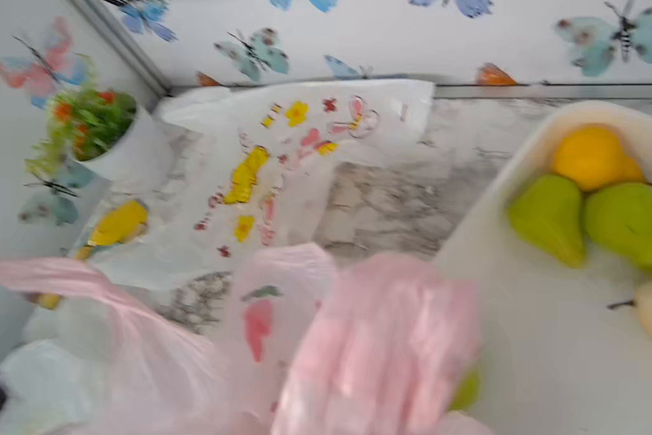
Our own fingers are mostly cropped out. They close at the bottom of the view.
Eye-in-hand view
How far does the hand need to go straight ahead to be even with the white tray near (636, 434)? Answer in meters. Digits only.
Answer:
0.172
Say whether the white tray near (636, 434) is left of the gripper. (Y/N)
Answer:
N
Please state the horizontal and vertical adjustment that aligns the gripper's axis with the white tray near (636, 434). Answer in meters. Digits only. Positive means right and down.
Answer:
(0.247, 0.240)
